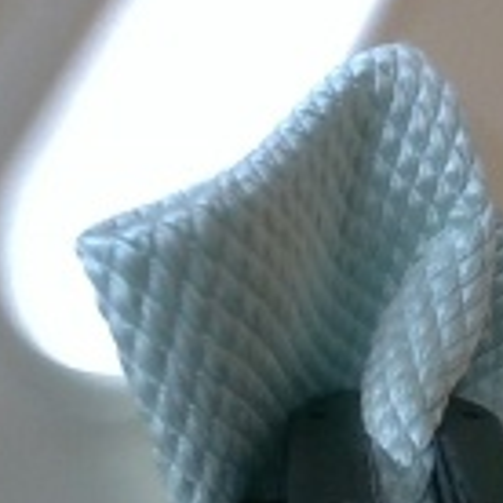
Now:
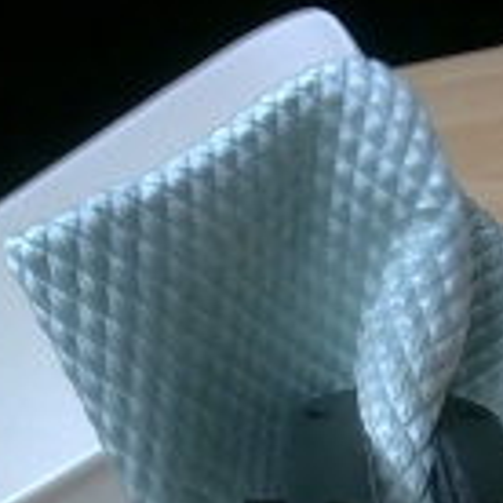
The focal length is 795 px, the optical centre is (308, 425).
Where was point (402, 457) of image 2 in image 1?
moved
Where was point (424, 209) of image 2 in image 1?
moved
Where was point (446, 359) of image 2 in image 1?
moved
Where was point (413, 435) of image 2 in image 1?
moved
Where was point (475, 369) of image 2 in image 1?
moved
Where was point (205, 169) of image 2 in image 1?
moved
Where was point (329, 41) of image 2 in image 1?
out of view
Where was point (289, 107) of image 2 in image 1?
moved
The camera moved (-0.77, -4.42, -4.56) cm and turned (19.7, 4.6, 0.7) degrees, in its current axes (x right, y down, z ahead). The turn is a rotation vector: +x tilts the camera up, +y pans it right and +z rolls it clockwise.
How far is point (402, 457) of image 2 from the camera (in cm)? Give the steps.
Match in image 1: it moved, so can't triangulate
Depth by eye ≈ 9.1 cm
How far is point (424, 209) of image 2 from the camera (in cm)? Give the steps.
Match in image 1: it moved, so can't triangulate
Depth by eye ≈ 10.4 cm
